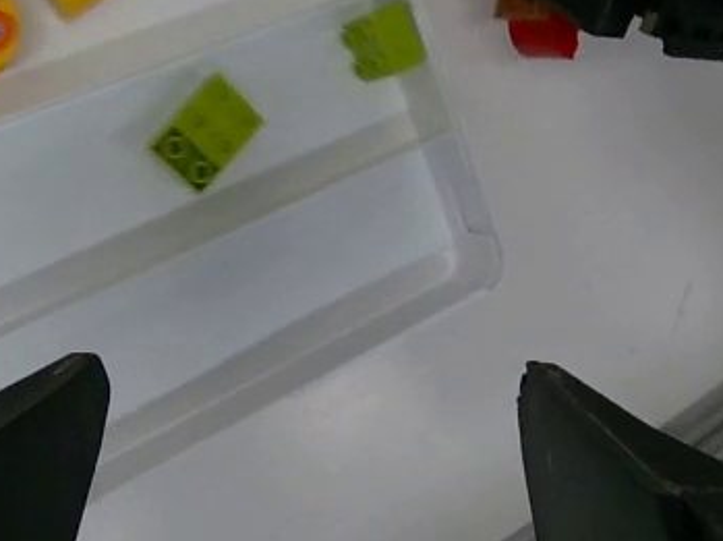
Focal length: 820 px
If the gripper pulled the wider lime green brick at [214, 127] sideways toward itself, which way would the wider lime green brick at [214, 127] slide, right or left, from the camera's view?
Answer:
Right
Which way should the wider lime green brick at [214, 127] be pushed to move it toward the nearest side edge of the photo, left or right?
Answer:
Left
